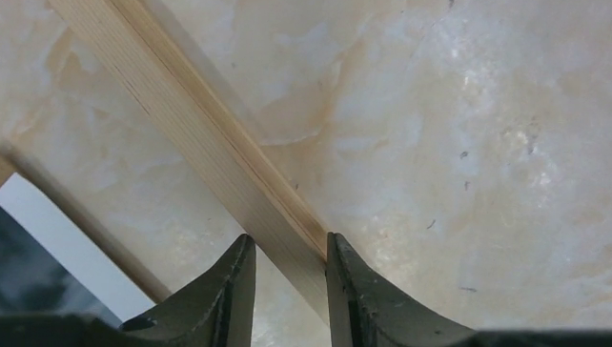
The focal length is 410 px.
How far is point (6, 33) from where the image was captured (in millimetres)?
146

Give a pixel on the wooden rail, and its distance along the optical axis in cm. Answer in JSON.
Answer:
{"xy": [194, 122], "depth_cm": 13.8}

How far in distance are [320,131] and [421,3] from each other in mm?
56

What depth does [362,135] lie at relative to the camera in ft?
0.508

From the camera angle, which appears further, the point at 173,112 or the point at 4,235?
the point at 4,235

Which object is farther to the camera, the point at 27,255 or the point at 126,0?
the point at 27,255

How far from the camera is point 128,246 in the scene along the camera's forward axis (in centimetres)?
16.5

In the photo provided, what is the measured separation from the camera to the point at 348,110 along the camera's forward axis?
6.01 inches

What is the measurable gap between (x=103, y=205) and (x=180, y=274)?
0.136ft

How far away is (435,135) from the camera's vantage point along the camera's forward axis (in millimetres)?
155

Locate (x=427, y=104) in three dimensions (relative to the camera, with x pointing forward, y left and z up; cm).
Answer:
(15.2, -4.4, 2.5)

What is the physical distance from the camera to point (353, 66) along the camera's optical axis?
0.149 meters

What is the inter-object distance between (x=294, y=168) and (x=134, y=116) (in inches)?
2.48

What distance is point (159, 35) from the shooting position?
0.145 m

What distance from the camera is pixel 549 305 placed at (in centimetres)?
17.0

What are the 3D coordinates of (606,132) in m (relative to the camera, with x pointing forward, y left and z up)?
(0.154, -0.110, 0.015)

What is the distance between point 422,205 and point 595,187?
0.065m
